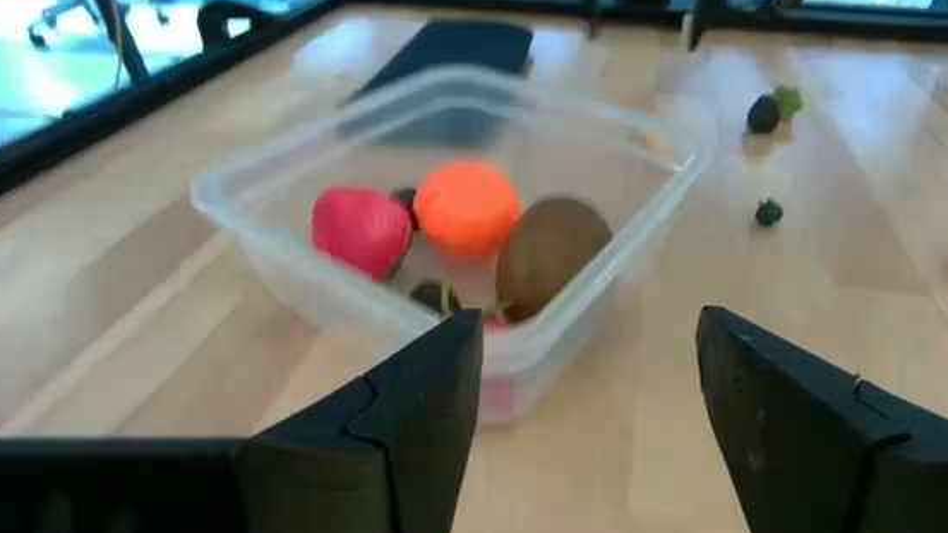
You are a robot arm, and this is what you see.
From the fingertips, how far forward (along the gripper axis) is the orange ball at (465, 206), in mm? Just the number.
153
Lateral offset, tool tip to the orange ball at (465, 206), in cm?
left by 4.6
